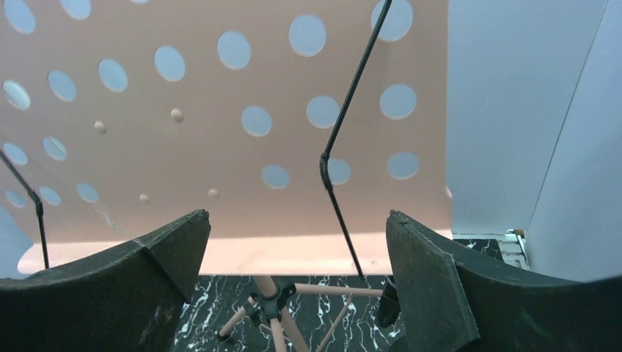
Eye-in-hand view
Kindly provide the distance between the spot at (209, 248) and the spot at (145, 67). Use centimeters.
14.7 centimeters
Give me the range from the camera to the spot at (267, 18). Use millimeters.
166 millimeters
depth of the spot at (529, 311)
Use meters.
0.053 meters
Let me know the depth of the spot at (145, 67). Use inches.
7.6 inches
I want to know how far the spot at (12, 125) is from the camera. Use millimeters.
237 millimeters
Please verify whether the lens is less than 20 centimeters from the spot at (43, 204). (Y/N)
N
